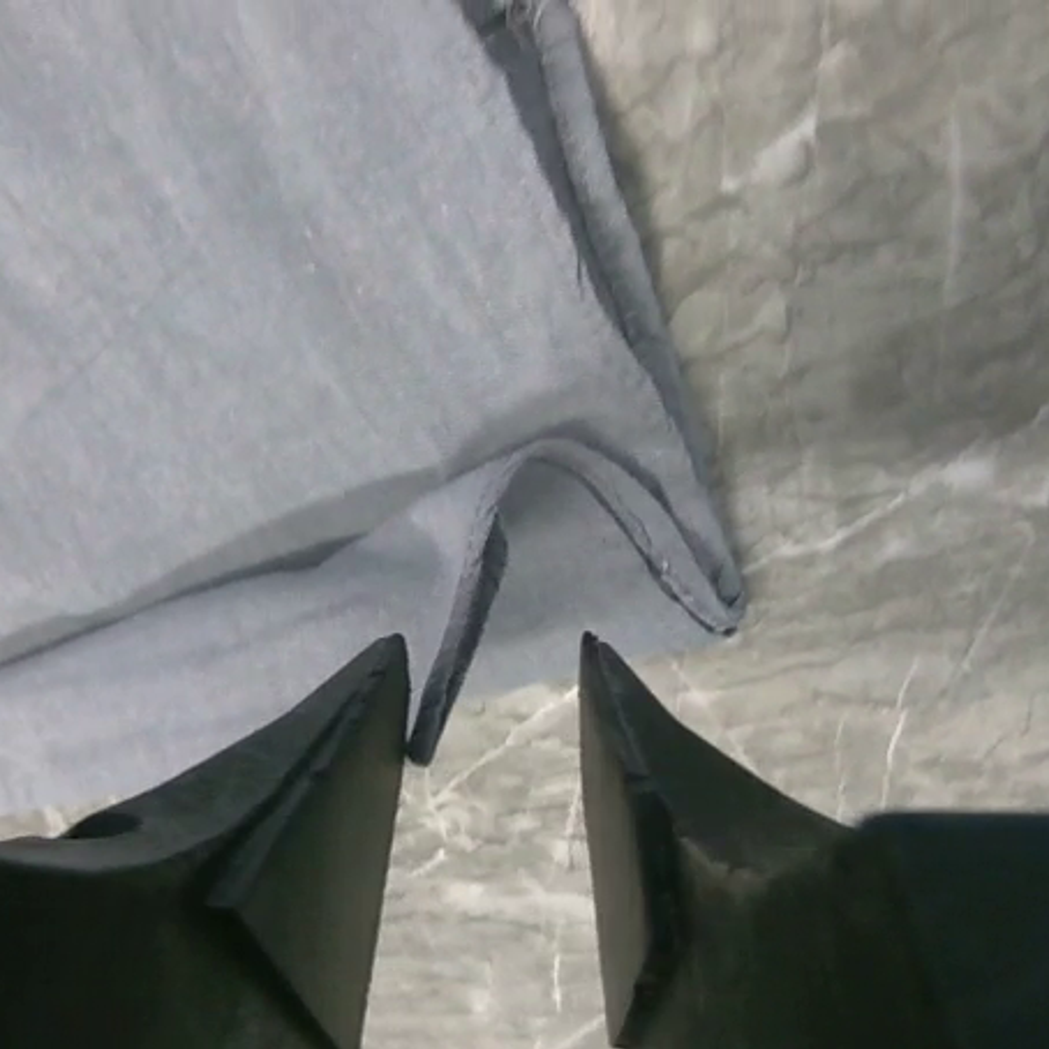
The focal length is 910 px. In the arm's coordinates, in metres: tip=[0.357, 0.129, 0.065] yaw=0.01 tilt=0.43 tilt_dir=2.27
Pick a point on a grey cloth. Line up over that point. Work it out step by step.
Grey cloth: at (209, 329)
Where the gripper would land: (568, 514)
Gap right in the picture ≈ -0.079 m
Gap up in the picture ≈ 0.034 m
Picture right, in the arm's axes = (cos(yaw), sin(yaw)) = (cos(0.01), sin(0.01)) = (1.000, 0.010)
Picture up, in the arm's axes = (-sin(yaw), cos(yaw)) = (-0.010, 1.000)
Move = gap right × picture right + gap up × picture up = -0.079 × (1.000, 0.010) + 0.034 × (-0.010, 1.000) = (-0.079, 0.033) m
Target = tip + move = (0.357, 0.129) + (-0.079, 0.033) = (0.278, 0.162) m
Length of the move = √((-0.079)² + 0.033²) = 0.086 m
Already lined up (within 0.02 m)? 0.086 ≥ 0.02, so no
